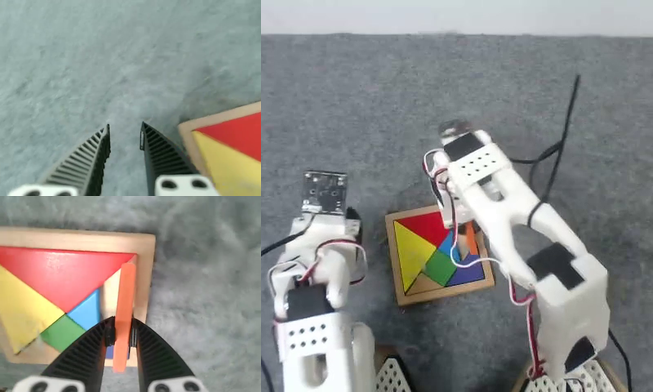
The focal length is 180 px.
Query: How far into the scene is the tray at column 82, row 234, counting from the camera? [cm] Number only.
Result: 11.0
Query: How far does the point at column 25, row 250 lie from the point of view of this shot? [cm] Number only.
Result: 11.4
Query: Tell me the distance from the camera to the point at column 20, row 320. [cm] Number only.
Result: 14.2
Query: Estimate the camera's range to the point at column 37, row 344. [cm] Number only.
Result: 15.5
Query: Does the point at column 180, row 254 lie beyond 30 cm of the camera? (yes/no)
Result: No.
Query: Say the depth of the point at column 242, row 233. [cm] Number only.
Result: 12.0
